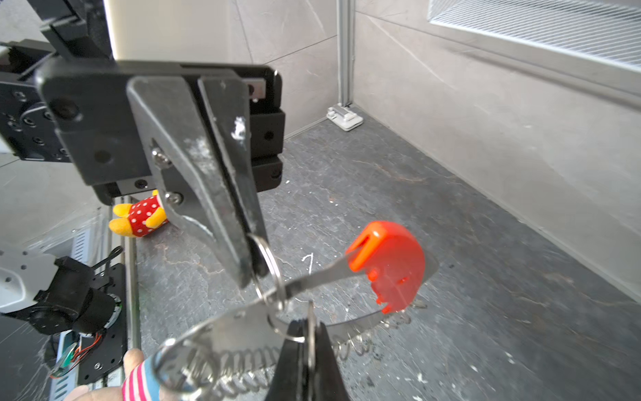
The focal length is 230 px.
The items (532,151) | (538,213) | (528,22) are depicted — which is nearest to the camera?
(528,22)

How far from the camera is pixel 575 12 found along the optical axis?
0.946 ft

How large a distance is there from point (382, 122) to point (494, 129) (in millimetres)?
293

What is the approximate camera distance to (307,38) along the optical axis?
0.638m

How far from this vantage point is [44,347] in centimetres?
39.1

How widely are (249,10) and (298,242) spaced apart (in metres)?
0.513

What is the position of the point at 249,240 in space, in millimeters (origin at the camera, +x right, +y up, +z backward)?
(-24, -12, -74)

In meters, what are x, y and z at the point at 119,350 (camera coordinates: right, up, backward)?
(-0.341, -0.238, -0.374)

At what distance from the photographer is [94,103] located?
83 millimetres

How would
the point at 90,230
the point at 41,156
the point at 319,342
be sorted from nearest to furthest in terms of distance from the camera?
the point at 319,342 → the point at 41,156 → the point at 90,230

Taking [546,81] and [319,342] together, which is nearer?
[319,342]

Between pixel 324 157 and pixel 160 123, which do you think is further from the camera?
pixel 324 157

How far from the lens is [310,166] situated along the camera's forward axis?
0.612 metres

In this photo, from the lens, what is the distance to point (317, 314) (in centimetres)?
39.1

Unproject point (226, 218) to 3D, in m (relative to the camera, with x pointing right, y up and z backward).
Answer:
(-0.030, -0.005, -0.073)

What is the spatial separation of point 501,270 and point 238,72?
1.608 feet

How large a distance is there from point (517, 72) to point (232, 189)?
51.1cm

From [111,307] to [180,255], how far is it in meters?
0.135

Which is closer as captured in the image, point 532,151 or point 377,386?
point 377,386

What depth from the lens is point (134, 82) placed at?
0.081 m

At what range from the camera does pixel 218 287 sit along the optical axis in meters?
0.435

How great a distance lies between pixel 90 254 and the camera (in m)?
0.503

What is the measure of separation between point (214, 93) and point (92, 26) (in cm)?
10.8
